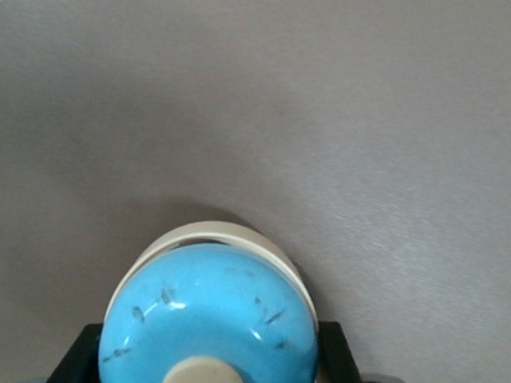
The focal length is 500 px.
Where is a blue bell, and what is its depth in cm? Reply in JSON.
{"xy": [209, 359], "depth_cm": 11.3}
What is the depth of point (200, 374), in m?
0.112
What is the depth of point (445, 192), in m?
0.168
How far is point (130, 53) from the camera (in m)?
0.164
